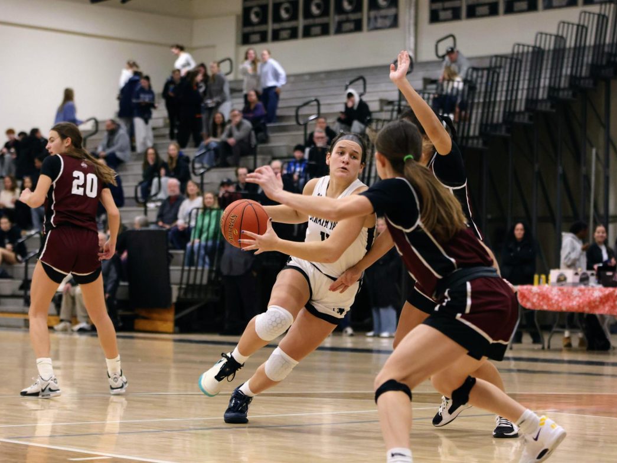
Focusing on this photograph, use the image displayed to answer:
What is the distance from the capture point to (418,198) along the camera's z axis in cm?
388

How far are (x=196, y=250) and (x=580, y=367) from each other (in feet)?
24.5

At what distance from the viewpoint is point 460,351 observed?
383 cm

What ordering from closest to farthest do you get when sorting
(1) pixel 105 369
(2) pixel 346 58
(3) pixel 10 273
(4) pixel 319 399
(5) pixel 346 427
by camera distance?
(5) pixel 346 427
(4) pixel 319 399
(1) pixel 105 369
(3) pixel 10 273
(2) pixel 346 58

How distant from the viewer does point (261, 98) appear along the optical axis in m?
20.0

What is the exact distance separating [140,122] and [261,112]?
3.64 metres

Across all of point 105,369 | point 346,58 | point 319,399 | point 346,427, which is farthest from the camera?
point 346,58

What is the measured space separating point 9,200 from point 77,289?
5.18 meters

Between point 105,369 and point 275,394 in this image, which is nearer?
point 275,394

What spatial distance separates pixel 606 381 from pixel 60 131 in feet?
15.9

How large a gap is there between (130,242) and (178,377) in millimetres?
7929

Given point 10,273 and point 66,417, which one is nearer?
point 66,417

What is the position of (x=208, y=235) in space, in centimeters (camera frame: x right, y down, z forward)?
(-153, 7, 1562)

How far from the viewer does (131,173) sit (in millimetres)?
20673

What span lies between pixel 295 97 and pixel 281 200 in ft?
59.9

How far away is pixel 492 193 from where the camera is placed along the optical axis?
19.9 meters

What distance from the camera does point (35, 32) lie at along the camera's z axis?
24112 millimetres

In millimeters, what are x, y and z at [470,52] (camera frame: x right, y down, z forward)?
(3324, -3669, 20915)

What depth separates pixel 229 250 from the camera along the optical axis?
49.0 ft

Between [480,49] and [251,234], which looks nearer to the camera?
[251,234]

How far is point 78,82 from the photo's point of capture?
24.7 meters

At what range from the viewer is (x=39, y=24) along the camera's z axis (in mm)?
24126

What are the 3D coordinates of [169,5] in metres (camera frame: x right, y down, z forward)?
(-3.54, -5.75, 26.06)
